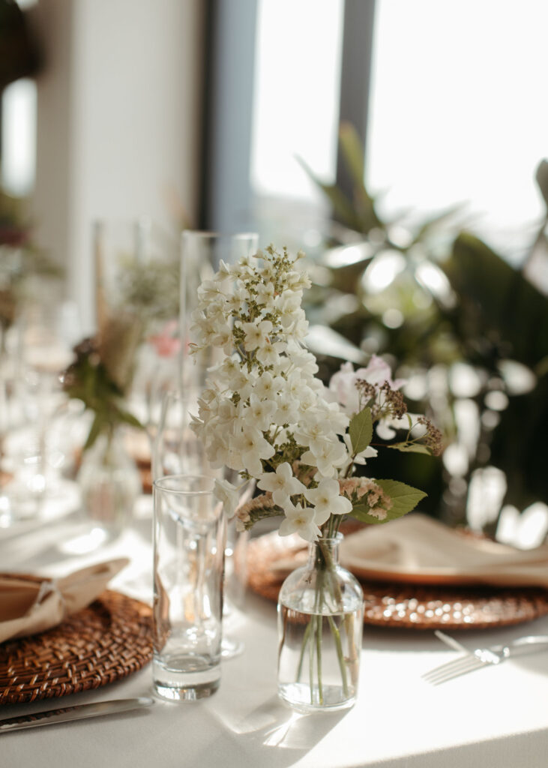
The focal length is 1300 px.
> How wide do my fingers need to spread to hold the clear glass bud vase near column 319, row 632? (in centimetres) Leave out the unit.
5.6
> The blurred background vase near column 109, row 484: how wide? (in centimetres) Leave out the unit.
6.0
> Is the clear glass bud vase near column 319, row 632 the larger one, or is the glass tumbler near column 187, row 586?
glass tumbler
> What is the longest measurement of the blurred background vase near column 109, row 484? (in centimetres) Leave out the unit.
10.4
